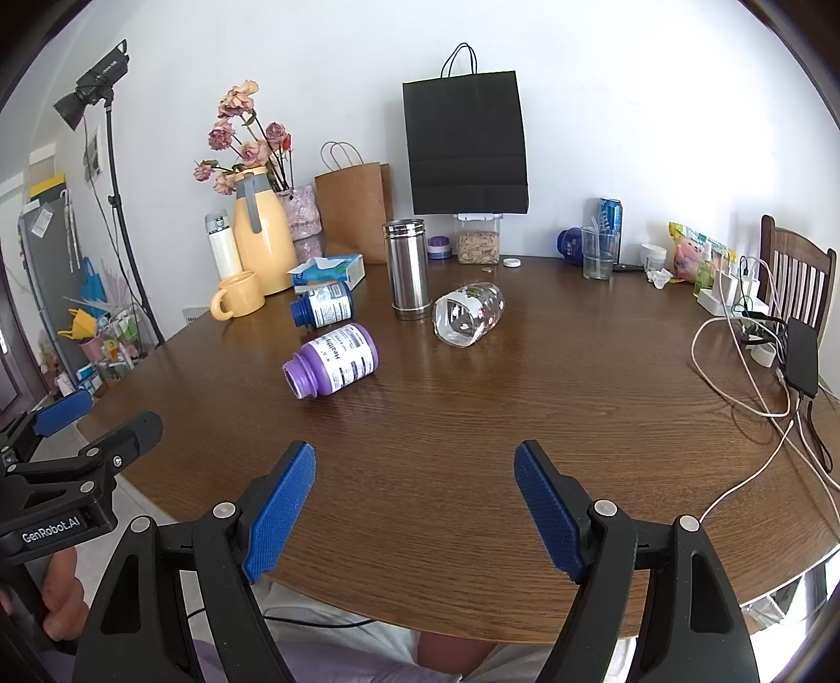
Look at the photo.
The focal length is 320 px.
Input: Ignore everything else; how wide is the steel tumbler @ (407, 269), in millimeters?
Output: 60 mm.
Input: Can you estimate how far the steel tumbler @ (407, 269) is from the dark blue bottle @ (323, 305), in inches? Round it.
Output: 6 in.
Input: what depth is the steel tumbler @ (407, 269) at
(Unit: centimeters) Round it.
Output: 47 cm.
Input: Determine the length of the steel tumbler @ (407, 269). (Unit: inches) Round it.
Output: 6 in.
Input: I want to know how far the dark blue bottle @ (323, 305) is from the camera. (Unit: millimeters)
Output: 480 mm.
